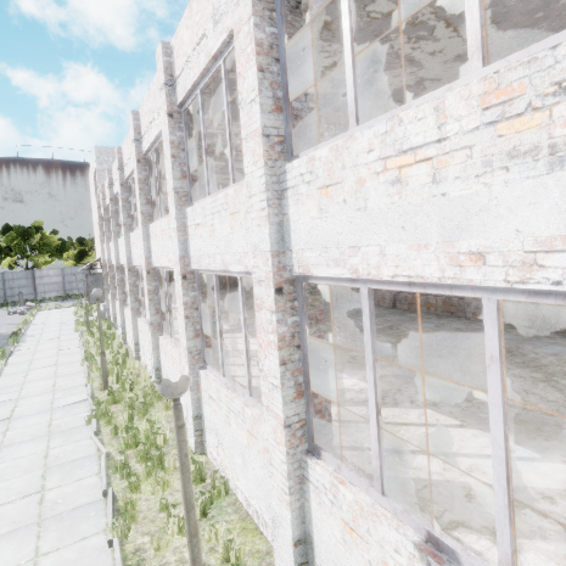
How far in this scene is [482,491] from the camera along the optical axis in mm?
4915

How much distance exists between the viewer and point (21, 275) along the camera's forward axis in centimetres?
4827

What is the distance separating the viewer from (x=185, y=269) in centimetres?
870

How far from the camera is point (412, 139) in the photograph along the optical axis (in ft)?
9.11

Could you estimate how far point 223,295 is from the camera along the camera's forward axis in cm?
2862

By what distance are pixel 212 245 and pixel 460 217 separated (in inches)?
208

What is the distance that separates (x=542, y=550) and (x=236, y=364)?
27.4ft

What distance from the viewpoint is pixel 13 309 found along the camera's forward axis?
40989 millimetres

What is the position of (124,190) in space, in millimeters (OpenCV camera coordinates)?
(-6469, -3875, 16381)

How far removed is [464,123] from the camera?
238 centimetres

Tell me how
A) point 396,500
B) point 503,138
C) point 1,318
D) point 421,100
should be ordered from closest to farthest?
point 503,138 < point 421,100 < point 396,500 < point 1,318

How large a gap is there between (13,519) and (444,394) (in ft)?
26.9

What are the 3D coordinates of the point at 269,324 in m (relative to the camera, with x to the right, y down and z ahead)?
(-0.15, 0.50, 4.89)

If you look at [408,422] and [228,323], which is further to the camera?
[228,323]

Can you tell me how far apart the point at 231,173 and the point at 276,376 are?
3.34m

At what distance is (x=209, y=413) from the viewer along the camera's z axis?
844cm

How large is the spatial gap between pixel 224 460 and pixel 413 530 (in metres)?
5.07

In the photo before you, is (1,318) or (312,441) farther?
(1,318)

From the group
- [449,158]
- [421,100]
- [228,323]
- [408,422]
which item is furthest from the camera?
[228,323]

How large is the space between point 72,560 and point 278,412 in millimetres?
4224

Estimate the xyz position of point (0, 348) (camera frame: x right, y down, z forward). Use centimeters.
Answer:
(-1414, 321, 2110)

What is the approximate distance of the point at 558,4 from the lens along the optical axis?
548 centimetres
